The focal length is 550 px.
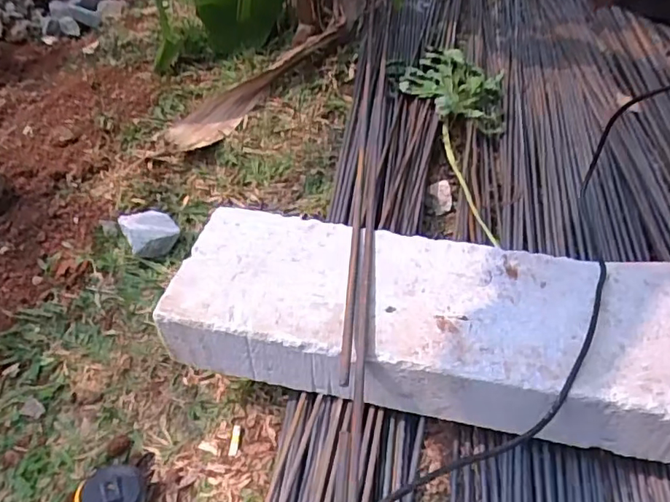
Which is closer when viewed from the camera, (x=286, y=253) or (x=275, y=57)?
(x=286, y=253)

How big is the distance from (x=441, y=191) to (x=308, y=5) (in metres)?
0.745

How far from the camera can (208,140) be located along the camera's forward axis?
125.5 centimetres

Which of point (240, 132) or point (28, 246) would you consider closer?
point (28, 246)

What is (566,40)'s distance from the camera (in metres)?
1.438

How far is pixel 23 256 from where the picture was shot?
3.440 ft

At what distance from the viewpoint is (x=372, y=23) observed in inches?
57.71

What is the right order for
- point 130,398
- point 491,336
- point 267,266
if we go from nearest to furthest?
point 491,336 < point 267,266 < point 130,398

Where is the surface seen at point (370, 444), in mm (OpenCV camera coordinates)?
(41, 223, 624)

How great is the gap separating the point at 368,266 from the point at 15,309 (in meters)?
0.645

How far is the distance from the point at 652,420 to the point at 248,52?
50.61 inches

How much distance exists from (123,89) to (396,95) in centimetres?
84.4

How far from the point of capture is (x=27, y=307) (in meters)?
0.934

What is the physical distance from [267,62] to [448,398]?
1.114m

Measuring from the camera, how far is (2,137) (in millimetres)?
1467

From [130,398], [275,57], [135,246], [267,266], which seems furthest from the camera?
[275,57]

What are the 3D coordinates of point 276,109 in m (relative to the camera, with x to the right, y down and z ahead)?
(-0.140, -0.341, 1.330)

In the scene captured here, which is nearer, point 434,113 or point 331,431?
point 331,431

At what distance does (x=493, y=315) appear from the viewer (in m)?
0.609

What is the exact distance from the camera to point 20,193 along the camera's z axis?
3.874 ft

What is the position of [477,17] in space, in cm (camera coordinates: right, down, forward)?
(40.9, -66.8, 157.3)

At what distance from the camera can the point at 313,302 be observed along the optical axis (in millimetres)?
625

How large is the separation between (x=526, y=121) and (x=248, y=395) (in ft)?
2.647
